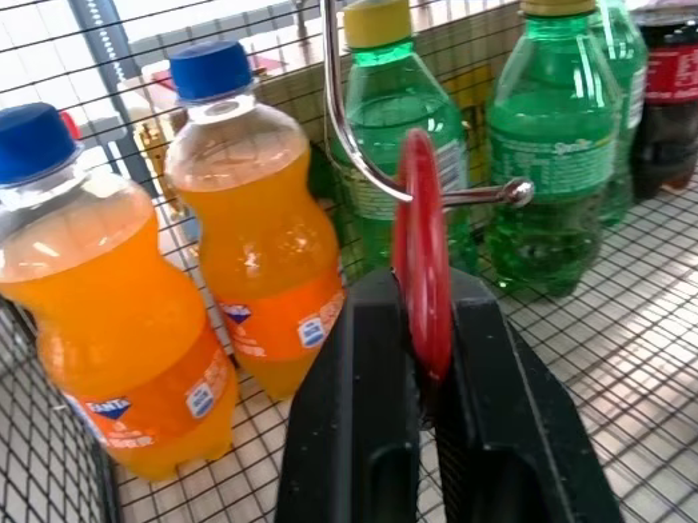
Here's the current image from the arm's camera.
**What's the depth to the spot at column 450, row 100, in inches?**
9.7 inches.

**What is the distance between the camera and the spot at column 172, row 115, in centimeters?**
24.9 centimeters.

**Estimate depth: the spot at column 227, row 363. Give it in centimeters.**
23.7 centimeters.

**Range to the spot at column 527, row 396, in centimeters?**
6.1 centimeters.

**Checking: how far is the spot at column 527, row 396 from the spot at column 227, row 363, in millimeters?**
194 millimeters.

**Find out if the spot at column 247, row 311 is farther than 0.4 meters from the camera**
No.

